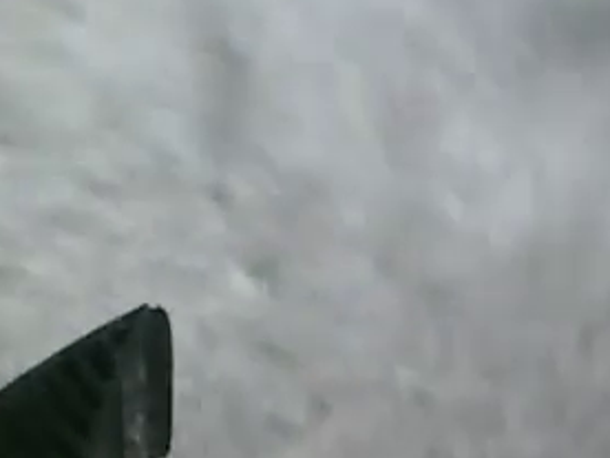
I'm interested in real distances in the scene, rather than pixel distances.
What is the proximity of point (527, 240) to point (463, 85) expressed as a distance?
3.7 centimetres

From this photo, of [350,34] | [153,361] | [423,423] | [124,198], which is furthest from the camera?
[423,423]

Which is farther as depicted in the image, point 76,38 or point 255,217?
point 255,217

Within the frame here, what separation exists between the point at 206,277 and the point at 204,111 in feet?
0.132

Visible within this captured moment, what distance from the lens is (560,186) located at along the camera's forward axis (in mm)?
187

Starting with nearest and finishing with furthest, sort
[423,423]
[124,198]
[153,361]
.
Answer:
1. [153,361]
2. [124,198]
3. [423,423]

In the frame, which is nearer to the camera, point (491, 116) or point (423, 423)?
point (491, 116)

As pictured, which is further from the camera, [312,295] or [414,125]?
[312,295]

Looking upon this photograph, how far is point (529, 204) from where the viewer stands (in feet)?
0.624

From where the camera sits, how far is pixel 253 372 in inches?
8.76

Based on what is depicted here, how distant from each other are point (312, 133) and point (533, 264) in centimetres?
5.2

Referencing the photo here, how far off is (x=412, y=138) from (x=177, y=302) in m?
0.064

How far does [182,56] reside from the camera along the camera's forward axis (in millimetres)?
176

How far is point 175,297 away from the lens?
8.32 inches

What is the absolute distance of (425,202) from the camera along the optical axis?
192 mm

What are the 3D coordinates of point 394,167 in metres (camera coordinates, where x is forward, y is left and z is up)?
(0.187, -0.017, 0.012)

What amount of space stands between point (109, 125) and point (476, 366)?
0.306 feet

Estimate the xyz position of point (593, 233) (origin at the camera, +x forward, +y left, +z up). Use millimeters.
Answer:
(193, -55, -1)

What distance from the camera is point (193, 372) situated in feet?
0.735

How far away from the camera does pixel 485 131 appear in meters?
0.181

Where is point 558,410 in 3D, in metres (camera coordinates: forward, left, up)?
(0.222, -0.055, -0.039)

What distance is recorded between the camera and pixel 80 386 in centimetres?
11.4

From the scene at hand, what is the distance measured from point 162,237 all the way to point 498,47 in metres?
0.077
